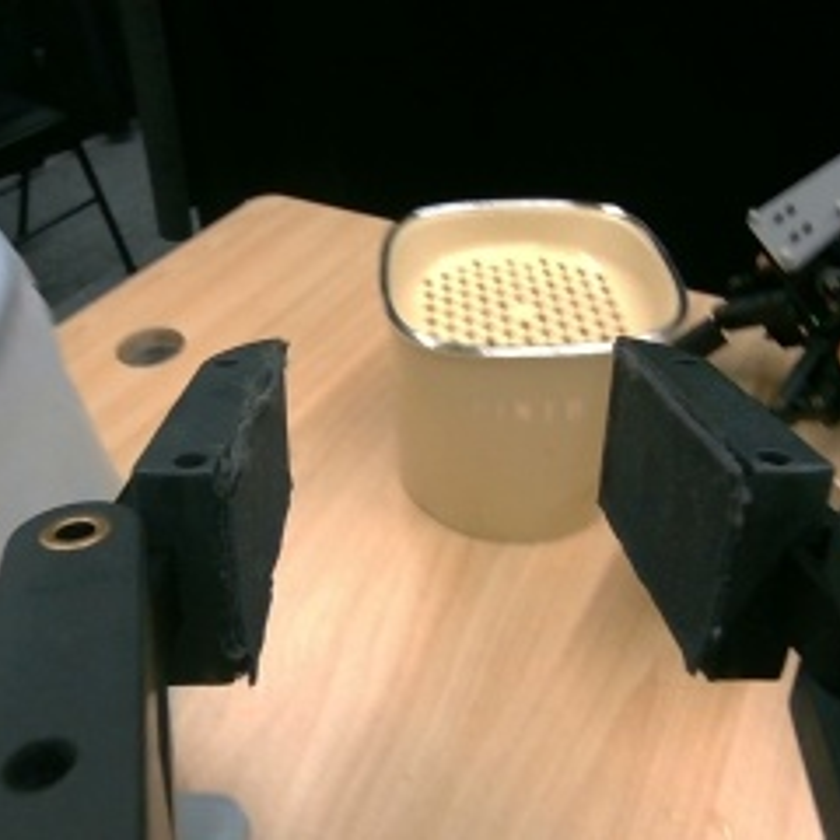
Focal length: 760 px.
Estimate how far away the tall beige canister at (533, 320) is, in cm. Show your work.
Physical span: about 18.9 cm
Edge pixels: (533, 201), (533, 540)
Span in the image = 540 - 201 = 339 px
Distance = focal length * physical span / span in the image = 760 * 18.9 / 339 = 42.4 cm
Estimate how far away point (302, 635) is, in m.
0.37
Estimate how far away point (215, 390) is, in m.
0.10
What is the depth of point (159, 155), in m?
1.60
